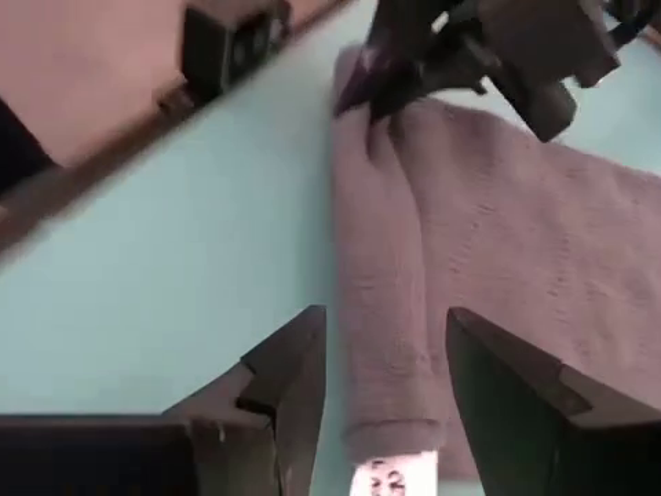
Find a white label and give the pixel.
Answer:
[390, 478]

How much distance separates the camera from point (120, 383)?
0.168 m

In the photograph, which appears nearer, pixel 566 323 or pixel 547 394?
pixel 547 394

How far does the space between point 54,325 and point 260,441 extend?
0.152 meters

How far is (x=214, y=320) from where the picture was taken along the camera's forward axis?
0.194 meters

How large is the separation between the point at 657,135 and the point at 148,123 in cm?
49.2

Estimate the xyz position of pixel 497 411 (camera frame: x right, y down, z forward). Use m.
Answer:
(0.029, 0.028, 0.076)

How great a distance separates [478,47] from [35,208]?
0.226 meters

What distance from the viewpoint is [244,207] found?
0.231 m

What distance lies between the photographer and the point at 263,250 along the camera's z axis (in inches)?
8.76

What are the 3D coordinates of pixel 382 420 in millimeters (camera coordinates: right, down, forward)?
(20, 66, 170)

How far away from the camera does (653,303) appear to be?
301 mm

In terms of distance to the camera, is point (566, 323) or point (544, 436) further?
point (566, 323)

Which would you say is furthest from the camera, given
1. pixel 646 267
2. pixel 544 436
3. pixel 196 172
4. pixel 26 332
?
pixel 646 267

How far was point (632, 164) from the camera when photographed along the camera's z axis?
404 millimetres

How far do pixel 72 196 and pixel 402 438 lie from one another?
6.83 inches

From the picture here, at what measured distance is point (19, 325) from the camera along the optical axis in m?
0.165

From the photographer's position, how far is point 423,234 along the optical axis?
25.9cm
